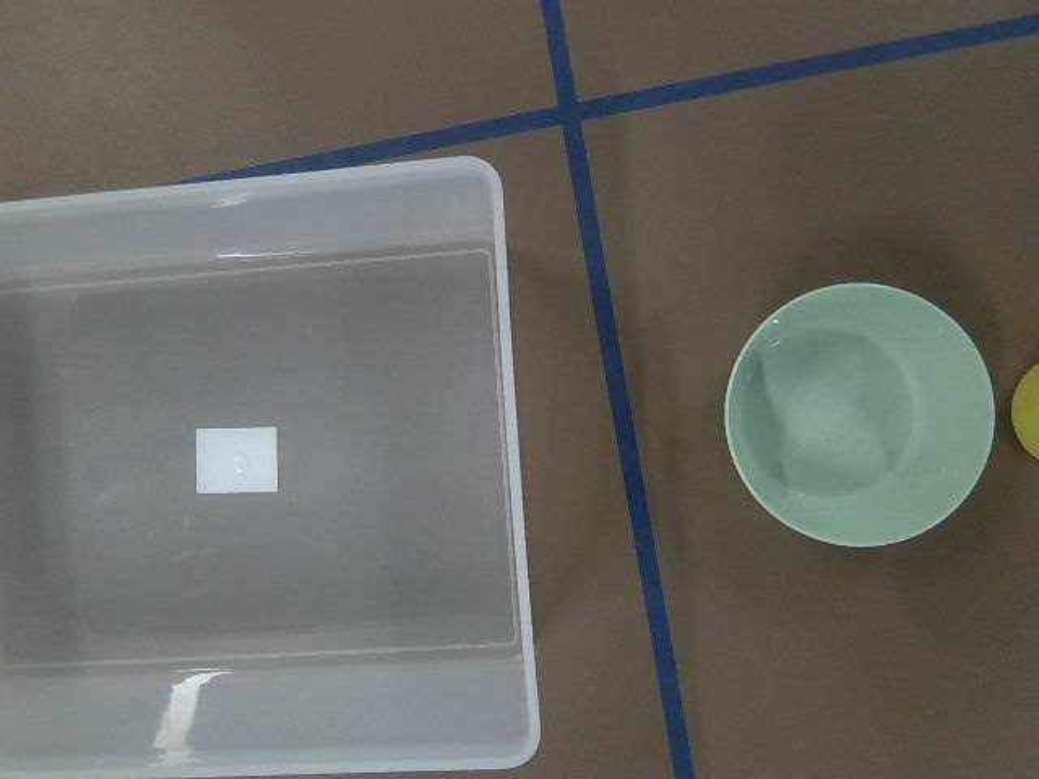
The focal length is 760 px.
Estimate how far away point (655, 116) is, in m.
0.39
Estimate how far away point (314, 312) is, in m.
0.40
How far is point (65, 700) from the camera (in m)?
0.39
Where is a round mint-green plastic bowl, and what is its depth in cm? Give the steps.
Pixel: (857, 414)
Endpoints: (859, 283), (859, 547)
Size in the image = 547 - 283 = 264 px
Real size ≈ 12.1 cm
Depth = focal length · real size / size in the image = 760 · 12.1 / 264 = 34.8 cm
